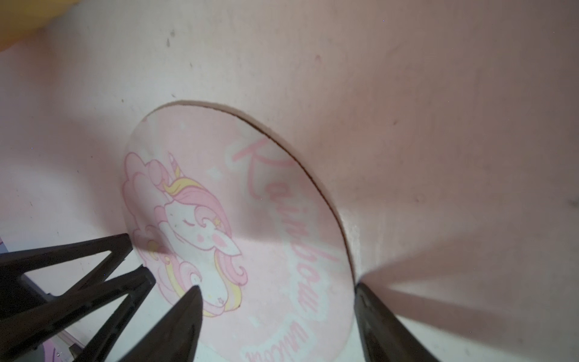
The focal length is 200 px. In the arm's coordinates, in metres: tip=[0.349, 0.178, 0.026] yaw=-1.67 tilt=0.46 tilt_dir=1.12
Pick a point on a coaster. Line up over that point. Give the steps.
Coaster: at (266, 220)
Spot straight below the gripper: (296, 273)
Gap right in the picture ≈ -0.018 m
Gap up in the picture ≈ 0.026 m
Picture right, in the arm's axes = (cos(yaw), sin(yaw)) = (cos(-1.67), sin(-1.67)) = (-0.099, -0.995)
Picture up, in the arm's axes = (-sin(yaw), cos(yaw)) = (0.995, -0.099)
Move = gap right * picture right + gap up * picture up = -0.018 * (-0.099, -0.995) + 0.026 * (0.995, -0.099) = (0.028, 0.015) m
Target = tip + move = (0.349, 0.178) + (0.028, 0.015) = (0.377, 0.193) m
Length of the move = sqrt(0.028^2 + 0.015^2) = 0.032 m
Already lined up (within 0.02 m)? 0.032 >= 0.02, so no
